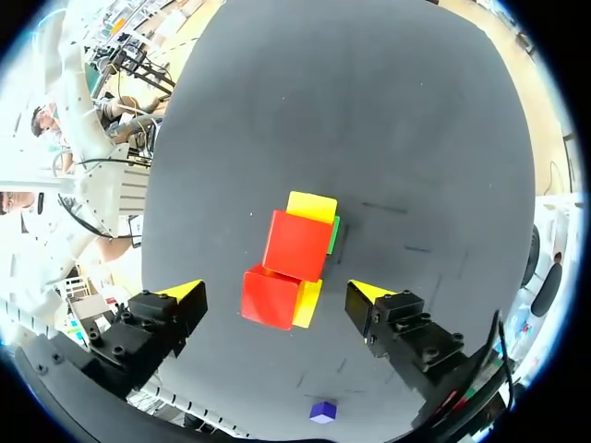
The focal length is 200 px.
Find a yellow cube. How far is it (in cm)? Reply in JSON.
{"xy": [312, 207], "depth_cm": 11.9}
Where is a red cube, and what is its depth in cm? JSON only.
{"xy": [298, 240], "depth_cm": 9.2}
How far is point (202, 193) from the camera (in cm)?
24.9
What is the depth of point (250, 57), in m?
0.228
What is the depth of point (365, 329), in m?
0.075
